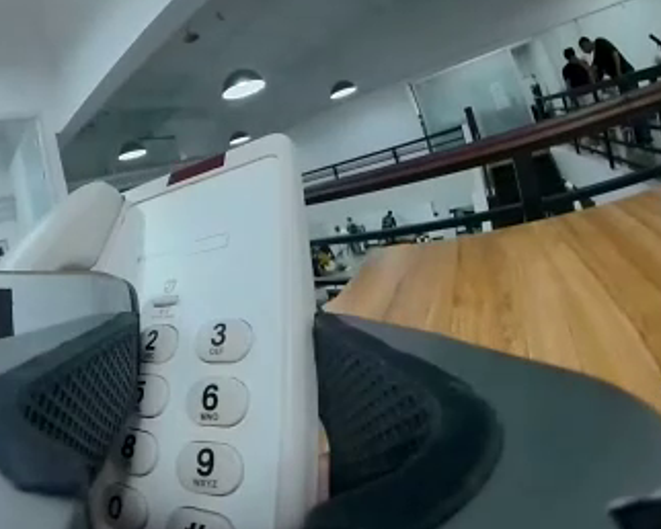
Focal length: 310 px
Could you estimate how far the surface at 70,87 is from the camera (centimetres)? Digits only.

177.3

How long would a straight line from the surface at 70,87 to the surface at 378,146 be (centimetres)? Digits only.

574.7

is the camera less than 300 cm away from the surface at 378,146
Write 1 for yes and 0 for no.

0

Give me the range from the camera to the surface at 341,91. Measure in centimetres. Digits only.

518.9

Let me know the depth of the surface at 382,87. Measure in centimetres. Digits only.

588.0

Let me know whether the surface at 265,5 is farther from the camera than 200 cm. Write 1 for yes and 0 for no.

1

